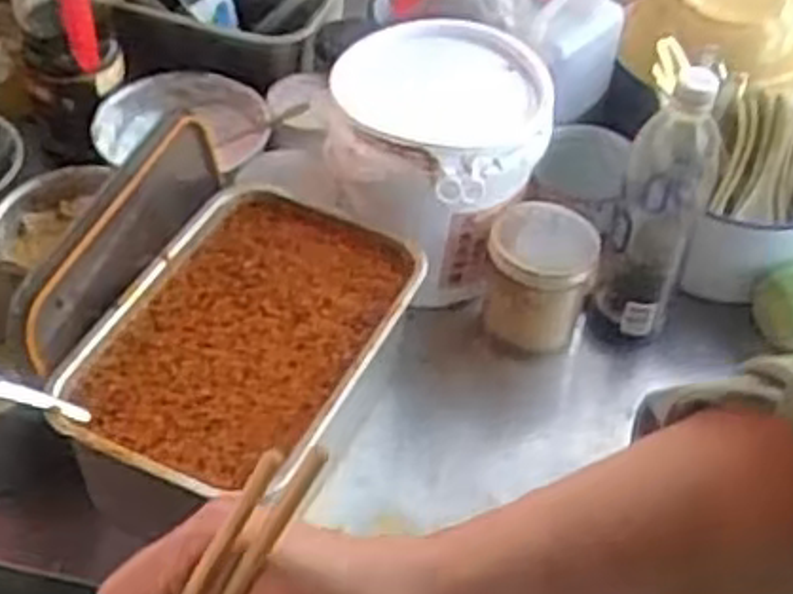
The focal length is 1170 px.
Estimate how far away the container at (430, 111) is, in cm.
94.6
